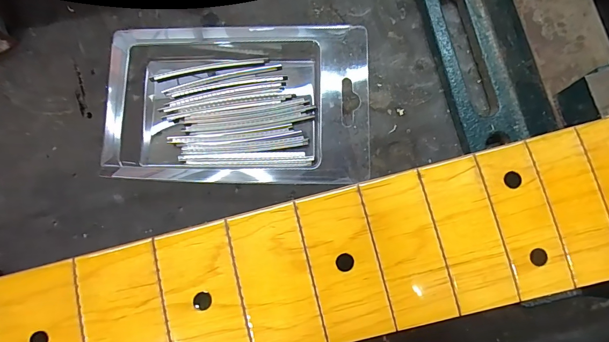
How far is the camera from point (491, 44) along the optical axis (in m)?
0.189

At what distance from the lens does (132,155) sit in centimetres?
18.7

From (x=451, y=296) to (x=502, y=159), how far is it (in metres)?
0.050

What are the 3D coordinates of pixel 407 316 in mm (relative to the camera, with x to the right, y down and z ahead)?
(34, 48, 116)

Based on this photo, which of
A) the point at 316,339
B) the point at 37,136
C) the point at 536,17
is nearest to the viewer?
the point at 316,339

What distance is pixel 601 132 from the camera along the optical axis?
0.124m

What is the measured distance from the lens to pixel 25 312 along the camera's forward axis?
116 mm

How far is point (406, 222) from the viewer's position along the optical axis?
119 mm

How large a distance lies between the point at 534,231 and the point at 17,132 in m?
0.258

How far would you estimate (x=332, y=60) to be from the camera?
0.186 m

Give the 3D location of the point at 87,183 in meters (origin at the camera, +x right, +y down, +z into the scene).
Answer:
(-0.122, 0.007, 0.198)

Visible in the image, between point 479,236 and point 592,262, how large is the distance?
0.038 m

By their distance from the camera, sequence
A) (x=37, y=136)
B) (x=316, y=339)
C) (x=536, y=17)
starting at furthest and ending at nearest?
1. (x=37, y=136)
2. (x=536, y=17)
3. (x=316, y=339)

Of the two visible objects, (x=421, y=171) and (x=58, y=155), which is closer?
(x=421, y=171)

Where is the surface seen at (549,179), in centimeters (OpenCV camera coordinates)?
(8.4, 0.3, 12.1)

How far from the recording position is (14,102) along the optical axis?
0.206 metres

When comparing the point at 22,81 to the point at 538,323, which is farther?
the point at 22,81

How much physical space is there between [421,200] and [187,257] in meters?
0.081

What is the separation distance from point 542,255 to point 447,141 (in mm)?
87

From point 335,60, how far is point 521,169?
0.104m

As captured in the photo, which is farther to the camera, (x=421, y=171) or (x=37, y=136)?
(x=37, y=136)

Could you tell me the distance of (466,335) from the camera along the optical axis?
0.177 meters

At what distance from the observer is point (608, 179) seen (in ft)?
0.395
